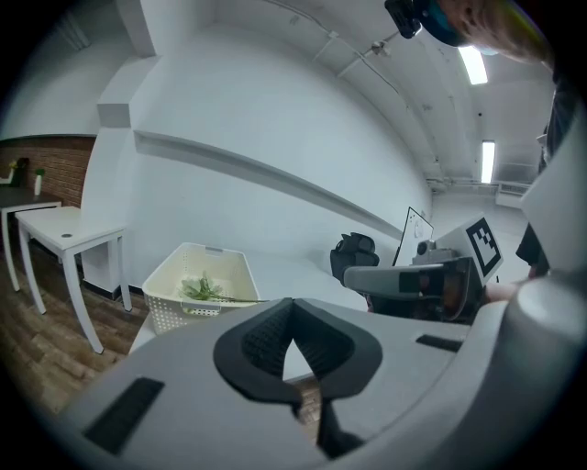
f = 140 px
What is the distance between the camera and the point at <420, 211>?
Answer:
about 9 ft
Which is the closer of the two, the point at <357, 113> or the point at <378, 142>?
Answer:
the point at <357, 113>
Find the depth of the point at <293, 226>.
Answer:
about 5 ft
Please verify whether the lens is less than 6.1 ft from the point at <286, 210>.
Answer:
yes
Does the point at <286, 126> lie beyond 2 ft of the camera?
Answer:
yes
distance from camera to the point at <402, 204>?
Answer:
about 7 ft
